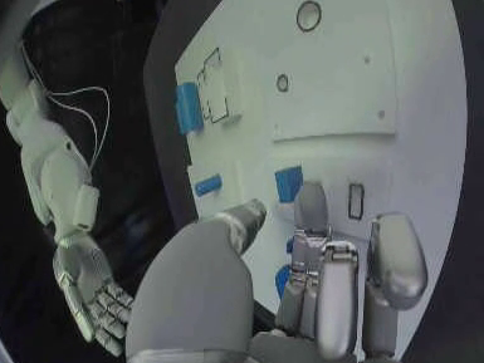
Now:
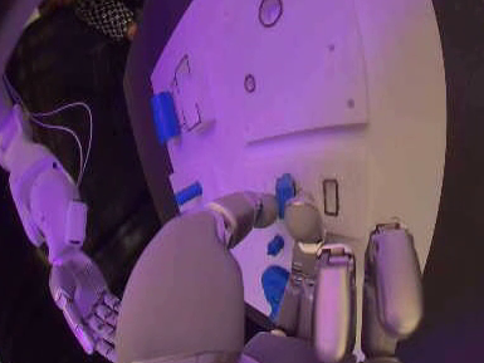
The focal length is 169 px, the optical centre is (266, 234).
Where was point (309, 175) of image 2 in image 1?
[336, 178]
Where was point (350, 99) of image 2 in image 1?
[380, 111]
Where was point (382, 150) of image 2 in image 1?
[407, 161]
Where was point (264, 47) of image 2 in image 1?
[300, 50]
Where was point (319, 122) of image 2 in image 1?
[350, 128]
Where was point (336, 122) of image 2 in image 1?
[366, 130]
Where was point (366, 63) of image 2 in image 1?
[397, 78]
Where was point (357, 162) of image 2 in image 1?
[383, 170]
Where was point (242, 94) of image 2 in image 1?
[273, 93]
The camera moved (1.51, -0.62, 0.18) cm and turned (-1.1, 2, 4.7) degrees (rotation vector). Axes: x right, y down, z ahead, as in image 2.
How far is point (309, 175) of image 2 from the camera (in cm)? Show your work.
Match in image 1: (336, 178)
Lens distortion: too large to triangulate
Estimated depth ≈ 12.8 cm
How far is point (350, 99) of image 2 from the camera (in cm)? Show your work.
Match in image 1: (380, 111)
Lens distortion: too large to triangulate
Estimated depth ≈ 8.5 cm
